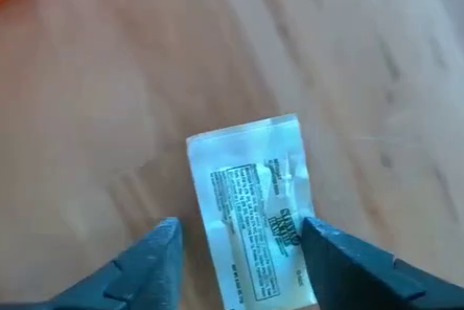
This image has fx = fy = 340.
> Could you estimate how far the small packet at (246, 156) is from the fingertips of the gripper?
About 1.1 inches straight-line.
